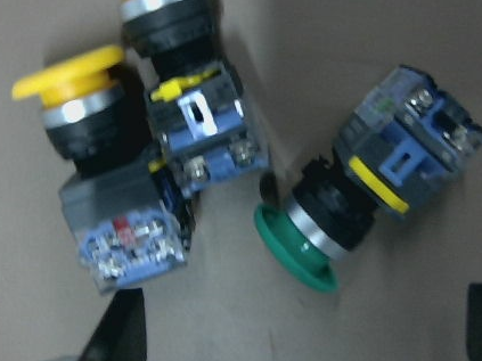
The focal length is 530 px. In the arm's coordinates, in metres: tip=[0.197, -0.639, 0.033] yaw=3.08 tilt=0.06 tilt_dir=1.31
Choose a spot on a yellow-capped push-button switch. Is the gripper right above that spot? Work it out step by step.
Yellow-capped push-button switch: pixel (81, 75)
Where the gripper would land: (295, 252)
Gap right in the image ≈ -0.072 m
Gap up in the image ≈ 0.066 m
Image right, in the arm's axes = (cos(yaw), sin(yaw)) = (cos(3.08), sin(3.08)) = (-0.998, 0.062)
Image up, in the arm's axes = (-sin(yaw), cos(yaw)) = (-0.062, -0.998)
Move = gap right × image right + gap up × image up = -0.072 × (-0.998, 0.062) + 0.066 × (-0.062, -0.998) = (0.068, -0.070) m
Target = tip + move = (0.197, -0.639) + (0.068, -0.070) = (0.265, -0.709) m
Length of the move = √(0.068² + (-0.070)²) = 0.098 m
Lined up (within 0.02 m)? 0.098 ≥ 0.02, so no
